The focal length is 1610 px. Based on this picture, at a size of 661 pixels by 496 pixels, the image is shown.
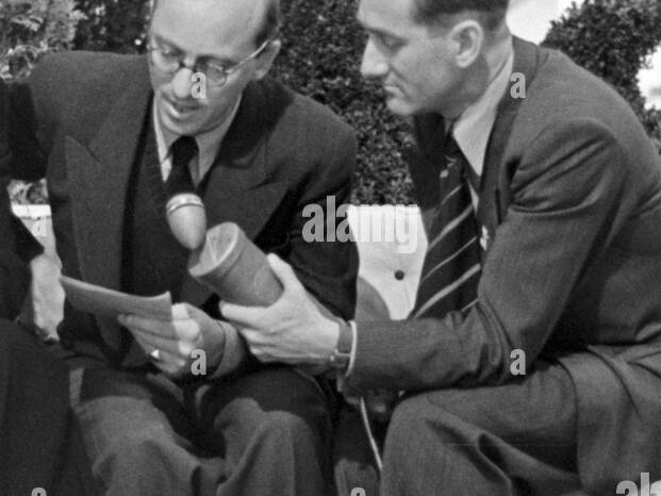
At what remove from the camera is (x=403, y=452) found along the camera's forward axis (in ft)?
9.61

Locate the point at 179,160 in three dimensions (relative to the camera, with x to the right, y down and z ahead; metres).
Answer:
(-0.31, -0.18, 3.33)

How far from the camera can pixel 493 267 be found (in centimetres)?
299

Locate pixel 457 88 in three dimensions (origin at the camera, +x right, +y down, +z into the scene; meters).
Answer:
(0.25, -0.32, 3.20)

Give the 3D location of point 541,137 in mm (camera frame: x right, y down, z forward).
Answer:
(394, -206, 3015)

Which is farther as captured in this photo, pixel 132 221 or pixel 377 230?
pixel 377 230

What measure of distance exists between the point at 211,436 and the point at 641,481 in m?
0.83

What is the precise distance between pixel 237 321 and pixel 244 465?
0.87 ft

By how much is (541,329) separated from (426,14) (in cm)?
66

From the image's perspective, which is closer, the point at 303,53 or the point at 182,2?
the point at 182,2

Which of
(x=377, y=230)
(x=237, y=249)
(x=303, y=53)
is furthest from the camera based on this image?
(x=303, y=53)

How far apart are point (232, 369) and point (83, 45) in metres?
2.08

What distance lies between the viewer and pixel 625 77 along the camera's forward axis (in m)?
5.10

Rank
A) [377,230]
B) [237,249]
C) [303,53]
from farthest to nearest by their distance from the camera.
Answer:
[303,53] → [377,230] → [237,249]

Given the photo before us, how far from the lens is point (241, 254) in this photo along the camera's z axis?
2906mm

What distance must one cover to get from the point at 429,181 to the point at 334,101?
1.43m

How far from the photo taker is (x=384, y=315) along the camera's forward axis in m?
3.93

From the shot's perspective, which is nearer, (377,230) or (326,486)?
(326,486)

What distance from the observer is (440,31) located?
318 centimetres

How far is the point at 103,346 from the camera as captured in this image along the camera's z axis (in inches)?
132

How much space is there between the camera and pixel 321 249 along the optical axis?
3.32 metres

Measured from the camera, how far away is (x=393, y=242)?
157 inches

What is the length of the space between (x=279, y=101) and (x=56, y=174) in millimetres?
490
